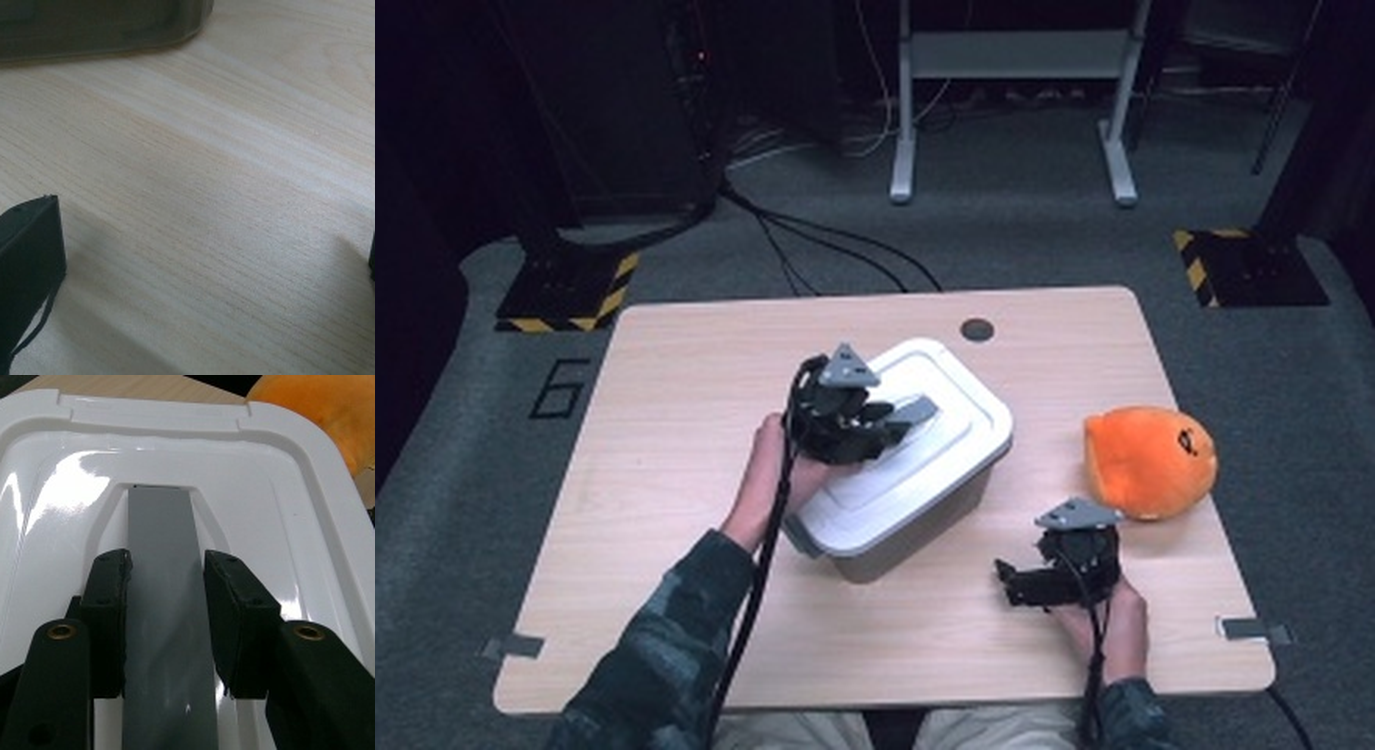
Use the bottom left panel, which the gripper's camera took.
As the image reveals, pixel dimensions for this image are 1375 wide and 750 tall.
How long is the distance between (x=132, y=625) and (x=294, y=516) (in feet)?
0.296

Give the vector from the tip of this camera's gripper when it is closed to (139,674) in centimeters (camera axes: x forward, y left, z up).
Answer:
(-2.7, 0.5, -2.1)

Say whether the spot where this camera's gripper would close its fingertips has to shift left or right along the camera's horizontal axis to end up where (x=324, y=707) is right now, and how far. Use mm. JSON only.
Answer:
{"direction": "right", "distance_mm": 28}

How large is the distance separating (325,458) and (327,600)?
0.243 ft

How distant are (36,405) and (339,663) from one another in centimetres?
16.2

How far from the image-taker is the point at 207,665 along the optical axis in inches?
3.67

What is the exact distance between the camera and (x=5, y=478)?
0.441ft

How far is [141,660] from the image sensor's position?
0.291 ft

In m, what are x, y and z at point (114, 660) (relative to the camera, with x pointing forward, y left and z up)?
(0.076, 0.017, -0.022)

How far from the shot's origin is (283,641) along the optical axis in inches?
2.86

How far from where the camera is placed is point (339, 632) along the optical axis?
0.115 metres

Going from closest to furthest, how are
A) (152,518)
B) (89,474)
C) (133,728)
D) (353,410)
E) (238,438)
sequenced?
(133,728), (152,518), (89,474), (238,438), (353,410)

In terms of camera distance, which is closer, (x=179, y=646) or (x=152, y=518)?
(x=179, y=646)

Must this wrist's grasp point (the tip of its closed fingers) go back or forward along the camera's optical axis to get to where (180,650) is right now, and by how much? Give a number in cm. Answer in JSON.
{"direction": "back", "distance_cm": 2.1}

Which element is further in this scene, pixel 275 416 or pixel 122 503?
pixel 275 416

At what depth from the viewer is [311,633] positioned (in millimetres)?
76

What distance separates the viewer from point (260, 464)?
167mm

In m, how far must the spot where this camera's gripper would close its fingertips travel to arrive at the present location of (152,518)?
0.026

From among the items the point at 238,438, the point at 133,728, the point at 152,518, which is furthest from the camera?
the point at 238,438

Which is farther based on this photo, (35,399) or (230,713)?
(35,399)

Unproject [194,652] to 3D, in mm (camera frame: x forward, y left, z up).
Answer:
(94, -2, -24)

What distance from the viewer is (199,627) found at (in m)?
0.097

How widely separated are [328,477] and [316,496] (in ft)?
0.037

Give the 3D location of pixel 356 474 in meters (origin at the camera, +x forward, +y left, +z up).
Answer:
(0.321, -0.146, 0.077)

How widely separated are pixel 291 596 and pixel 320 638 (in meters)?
0.051

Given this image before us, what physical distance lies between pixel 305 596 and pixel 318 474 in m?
0.060

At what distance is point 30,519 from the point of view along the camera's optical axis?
0.407ft
